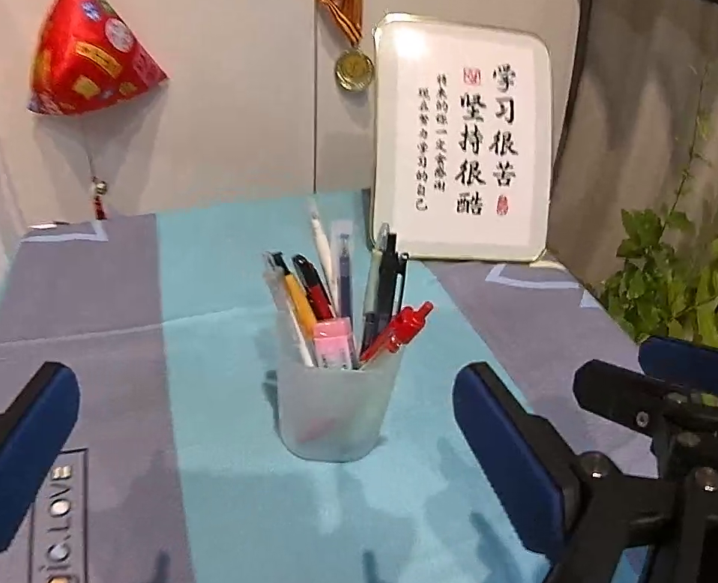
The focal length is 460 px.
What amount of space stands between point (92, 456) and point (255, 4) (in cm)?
59.9

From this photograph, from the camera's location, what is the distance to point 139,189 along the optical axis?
0.667m

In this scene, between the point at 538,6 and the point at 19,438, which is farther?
the point at 538,6

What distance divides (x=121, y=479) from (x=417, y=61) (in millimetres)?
436

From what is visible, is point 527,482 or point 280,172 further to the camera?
point 280,172

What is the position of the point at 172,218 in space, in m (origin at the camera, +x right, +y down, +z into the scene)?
(-0.209, -0.081, 0.483)

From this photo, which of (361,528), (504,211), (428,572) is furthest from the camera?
(504,211)

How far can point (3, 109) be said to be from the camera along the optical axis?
497mm

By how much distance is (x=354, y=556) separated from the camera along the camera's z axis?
23.3cm

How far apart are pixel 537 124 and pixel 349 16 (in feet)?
1.127

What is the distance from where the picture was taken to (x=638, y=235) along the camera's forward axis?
62.4 centimetres

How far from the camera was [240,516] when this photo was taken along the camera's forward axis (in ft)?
0.802

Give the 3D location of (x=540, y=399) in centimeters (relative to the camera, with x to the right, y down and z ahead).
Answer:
(14.4, 8.5, 33.5)

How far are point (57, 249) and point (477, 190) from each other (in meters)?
0.447

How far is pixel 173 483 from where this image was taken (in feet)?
0.830

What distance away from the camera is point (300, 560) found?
22.8 cm

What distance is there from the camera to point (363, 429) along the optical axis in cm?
26.6

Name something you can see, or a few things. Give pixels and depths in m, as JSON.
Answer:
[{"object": "table", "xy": [90, 288], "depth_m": 0.378}, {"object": "pink eraser", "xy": [335, 344], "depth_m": 0.248}, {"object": "framed calligraphy board", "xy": [465, 138], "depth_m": 0.432}, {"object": "frosted pen cup", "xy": [337, 408], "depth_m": 0.249}]
